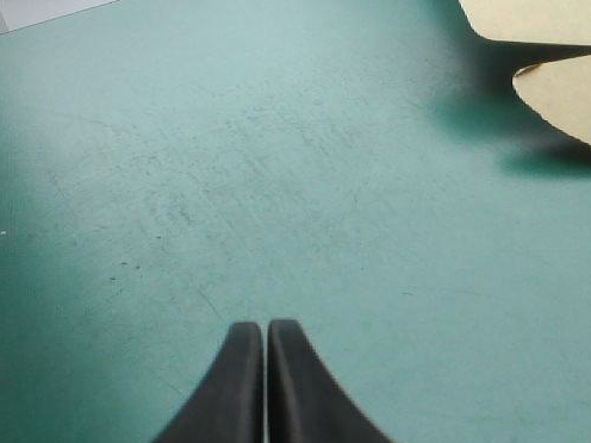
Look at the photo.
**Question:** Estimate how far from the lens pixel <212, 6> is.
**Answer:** around 684 mm

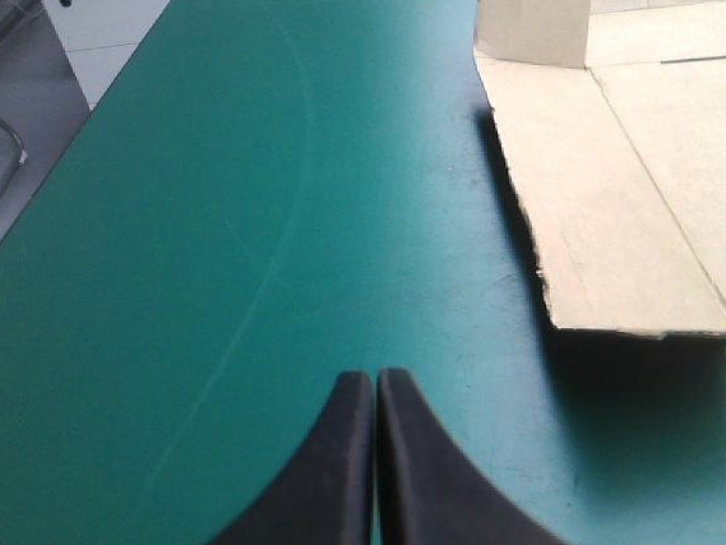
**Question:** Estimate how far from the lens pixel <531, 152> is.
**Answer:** around 448 mm

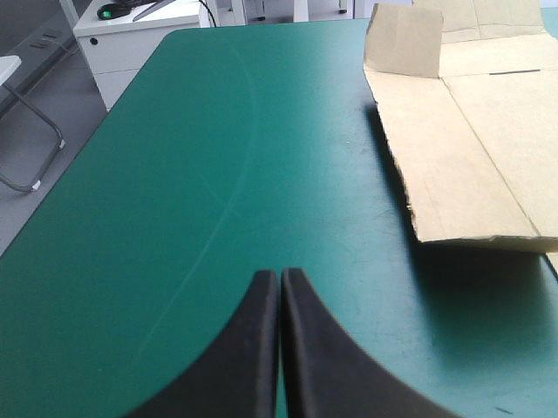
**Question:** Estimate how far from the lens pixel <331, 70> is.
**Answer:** around 595 mm

